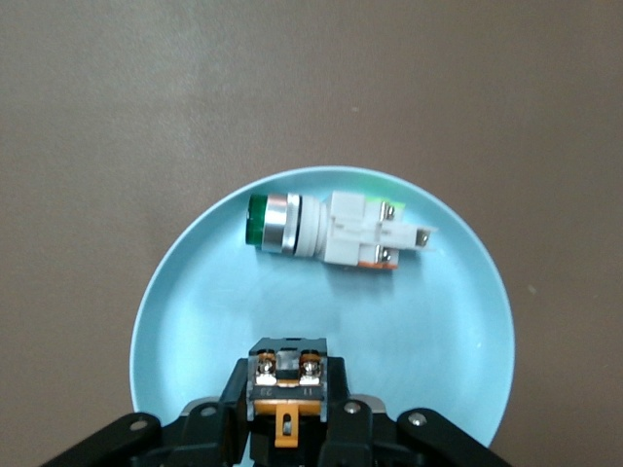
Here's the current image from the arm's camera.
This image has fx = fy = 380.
Pixel (494, 305) lies at a distance from the orange switch at (286, 378) of about 12.0 cm.
Relative to the camera, the blue plate at (195, 321) is deeper than the orange switch at (286, 378) by 4.9 cm.
Looking at pixel (494, 305) and pixel (284, 234), the one further back is pixel (494, 305).
The image puts pixel (211, 324) at a depth of 18.7 cm.
Measured from the camera, pixel (58, 162) is 17.8 cm away.
Taking depth into account, the blue plate at (195, 321) and pixel (188, 19) are 14.9 cm apart.
